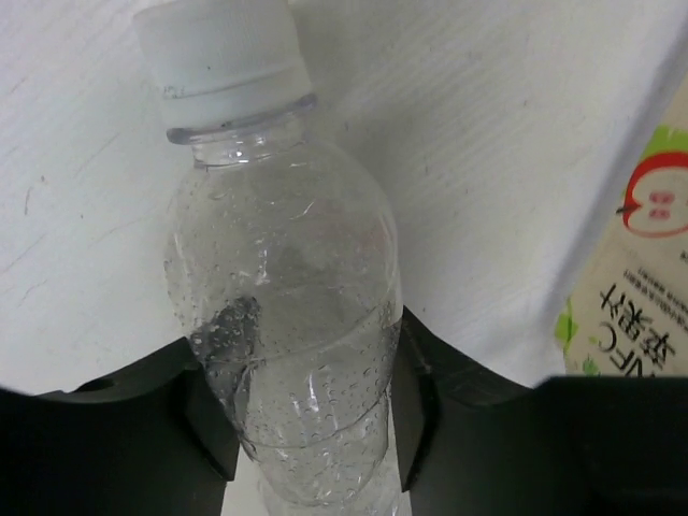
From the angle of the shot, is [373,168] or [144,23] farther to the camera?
[373,168]

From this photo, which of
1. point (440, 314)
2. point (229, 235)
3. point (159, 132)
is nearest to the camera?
point (229, 235)

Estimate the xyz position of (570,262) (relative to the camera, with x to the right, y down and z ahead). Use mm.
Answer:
(92, 0, 164)

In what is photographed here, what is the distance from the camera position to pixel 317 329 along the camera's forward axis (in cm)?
9.9

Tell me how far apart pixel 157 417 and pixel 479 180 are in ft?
0.393

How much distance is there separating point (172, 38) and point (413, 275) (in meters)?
0.110

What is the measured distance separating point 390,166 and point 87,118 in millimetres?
91

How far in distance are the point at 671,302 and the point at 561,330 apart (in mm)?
48

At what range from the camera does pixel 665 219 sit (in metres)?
0.124

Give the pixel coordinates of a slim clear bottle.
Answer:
[286, 324]

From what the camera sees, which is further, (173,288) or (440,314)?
(440,314)

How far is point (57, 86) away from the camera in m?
0.115

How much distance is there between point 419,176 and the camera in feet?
0.456

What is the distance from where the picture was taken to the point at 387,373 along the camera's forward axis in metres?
0.119

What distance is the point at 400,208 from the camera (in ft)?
0.475

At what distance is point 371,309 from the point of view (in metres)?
0.109

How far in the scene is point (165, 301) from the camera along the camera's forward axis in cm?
16.0

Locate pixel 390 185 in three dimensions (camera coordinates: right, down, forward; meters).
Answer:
(0.018, -0.025, 0.140)
